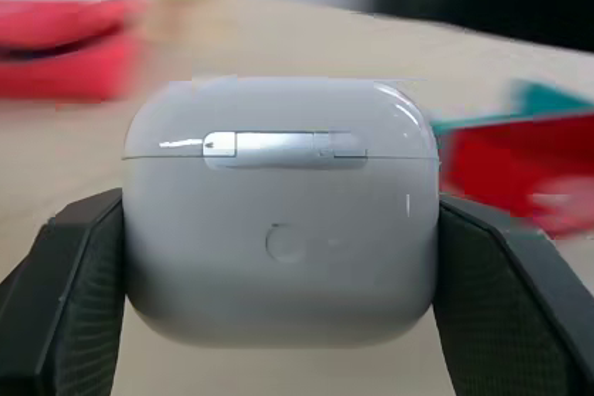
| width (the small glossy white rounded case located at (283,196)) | 5 centimeters |
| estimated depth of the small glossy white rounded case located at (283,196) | 9 centimeters |
